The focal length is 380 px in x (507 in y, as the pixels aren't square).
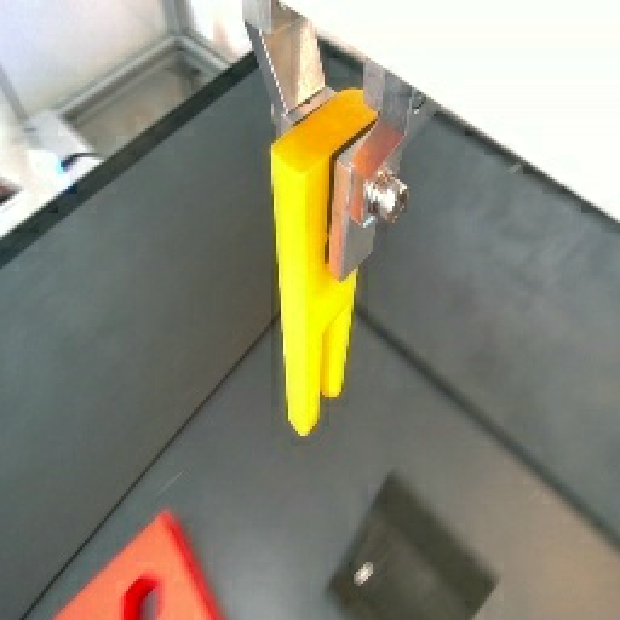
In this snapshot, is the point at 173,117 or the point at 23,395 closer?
the point at 23,395

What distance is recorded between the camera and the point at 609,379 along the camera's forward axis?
385 mm

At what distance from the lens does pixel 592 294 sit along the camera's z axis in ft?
1.273

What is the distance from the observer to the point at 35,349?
35.9cm

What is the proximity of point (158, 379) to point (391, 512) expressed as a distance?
0.901ft

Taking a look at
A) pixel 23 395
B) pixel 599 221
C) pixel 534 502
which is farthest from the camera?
pixel 534 502

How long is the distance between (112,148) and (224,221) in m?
0.525

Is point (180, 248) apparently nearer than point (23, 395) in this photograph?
No

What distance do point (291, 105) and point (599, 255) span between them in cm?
40.1

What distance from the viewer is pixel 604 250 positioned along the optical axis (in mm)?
382

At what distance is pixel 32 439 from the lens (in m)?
0.361

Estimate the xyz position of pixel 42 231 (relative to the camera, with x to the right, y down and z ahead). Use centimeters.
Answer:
(-25.4, -5.9, 36.5)

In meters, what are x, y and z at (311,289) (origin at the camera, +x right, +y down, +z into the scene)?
(0.003, -0.007, 0.153)

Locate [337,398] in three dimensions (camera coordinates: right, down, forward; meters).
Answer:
(0.043, 0.079, 0.465)

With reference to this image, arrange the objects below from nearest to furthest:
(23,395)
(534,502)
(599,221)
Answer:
(23,395), (599,221), (534,502)

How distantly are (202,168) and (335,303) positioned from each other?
318 millimetres

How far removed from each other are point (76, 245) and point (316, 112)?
0.337m

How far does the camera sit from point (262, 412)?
45.8cm

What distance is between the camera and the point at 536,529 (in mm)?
400

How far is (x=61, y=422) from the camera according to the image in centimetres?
37.4

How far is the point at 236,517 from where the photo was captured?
16.02 inches

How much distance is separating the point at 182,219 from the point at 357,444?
279 millimetres

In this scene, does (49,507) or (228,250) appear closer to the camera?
(49,507)
